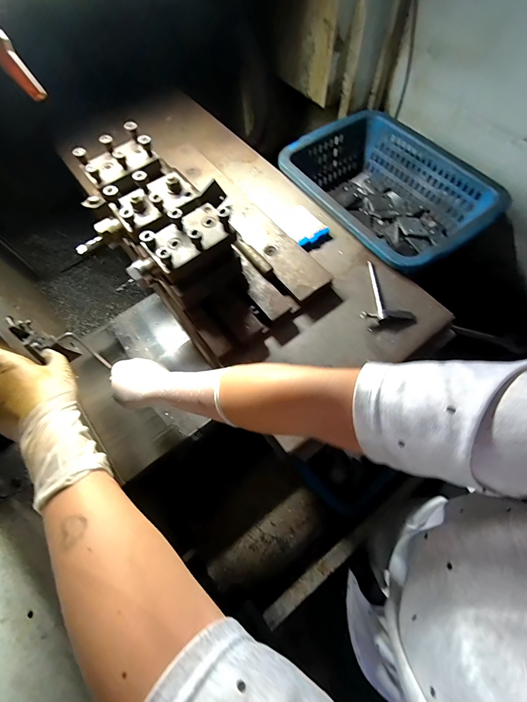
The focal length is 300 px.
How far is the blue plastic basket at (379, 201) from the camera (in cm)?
54.8
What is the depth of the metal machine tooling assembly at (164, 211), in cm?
40.0
